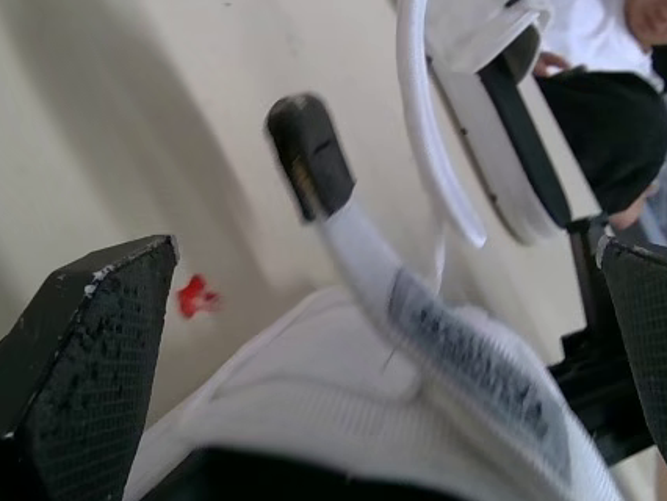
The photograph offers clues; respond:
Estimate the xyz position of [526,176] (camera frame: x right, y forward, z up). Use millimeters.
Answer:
(112, 356, 43)

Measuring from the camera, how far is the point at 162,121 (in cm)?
16.8

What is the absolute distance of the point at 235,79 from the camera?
201 mm

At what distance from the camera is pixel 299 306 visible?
0.180 m

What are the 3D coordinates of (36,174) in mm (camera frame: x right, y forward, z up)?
(-64, 132, 16)

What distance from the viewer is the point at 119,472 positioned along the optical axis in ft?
0.261

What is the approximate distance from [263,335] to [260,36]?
0.384 ft

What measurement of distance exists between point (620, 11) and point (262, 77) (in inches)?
44.83

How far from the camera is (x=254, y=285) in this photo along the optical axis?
0.174 meters

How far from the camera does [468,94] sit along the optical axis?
0.356 metres

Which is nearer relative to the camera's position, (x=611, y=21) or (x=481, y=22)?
(x=481, y=22)

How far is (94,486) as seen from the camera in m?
0.071

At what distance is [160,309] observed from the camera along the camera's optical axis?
0.099 m

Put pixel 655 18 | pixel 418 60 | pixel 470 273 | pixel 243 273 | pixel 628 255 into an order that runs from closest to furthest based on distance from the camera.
pixel 628 255
pixel 418 60
pixel 243 273
pixel 470 273
pixel 655 18

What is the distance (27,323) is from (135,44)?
124 millimetres

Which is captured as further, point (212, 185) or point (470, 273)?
point (470, 273)

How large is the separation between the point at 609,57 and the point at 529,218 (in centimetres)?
91.8

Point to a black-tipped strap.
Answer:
[310,155]
